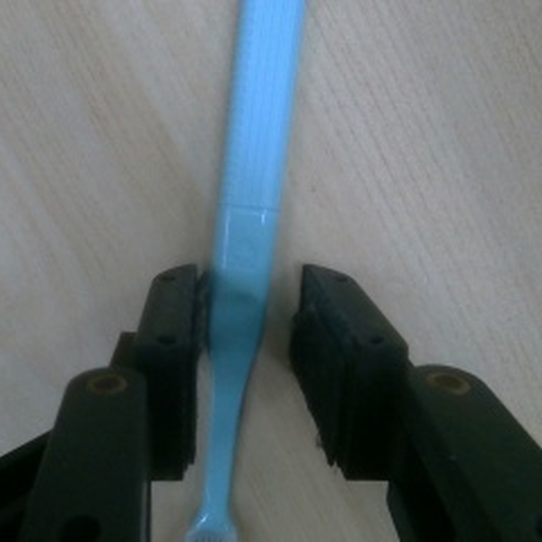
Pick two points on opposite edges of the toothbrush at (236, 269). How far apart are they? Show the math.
Actual span ≈ 1.1 cm
Edges: (213, 267), (269, 273)
Span in pixels = √((269 - 213)² + (273 - 267)²) = 56 px
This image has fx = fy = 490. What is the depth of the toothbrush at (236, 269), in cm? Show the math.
Distance = focal length · actual span / span in pixels = 490 · 1.1 / 56 = 9.6 cm
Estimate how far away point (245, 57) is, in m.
0.095
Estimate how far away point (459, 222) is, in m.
0.103
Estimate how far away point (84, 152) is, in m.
0.103
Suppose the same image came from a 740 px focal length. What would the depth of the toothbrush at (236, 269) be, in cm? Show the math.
Distance = focal length · actual span / span in pixels = 740 · 1.1 / 56 = 14.5 cm
